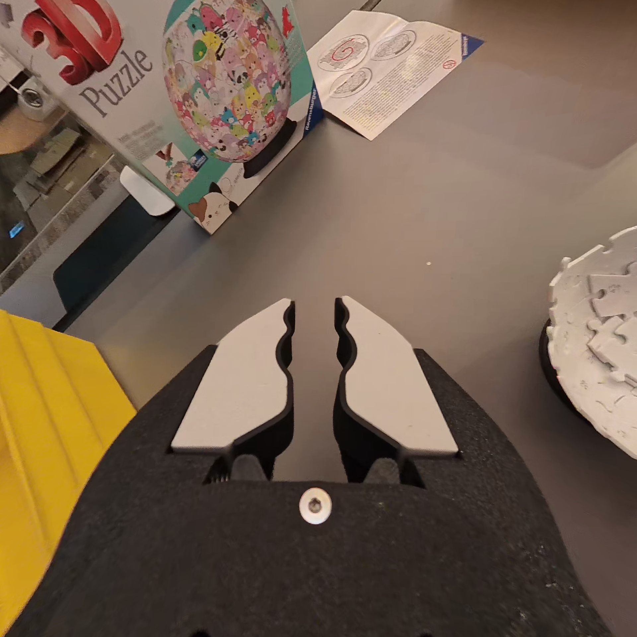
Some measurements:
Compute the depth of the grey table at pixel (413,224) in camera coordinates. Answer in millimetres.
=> 225
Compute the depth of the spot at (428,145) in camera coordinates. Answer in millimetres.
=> 247
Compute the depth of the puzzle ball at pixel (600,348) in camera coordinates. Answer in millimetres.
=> 145
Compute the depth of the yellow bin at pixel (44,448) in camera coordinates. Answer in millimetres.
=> 152
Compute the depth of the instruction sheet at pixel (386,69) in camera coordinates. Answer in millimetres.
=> 295
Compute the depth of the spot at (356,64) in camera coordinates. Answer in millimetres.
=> 313
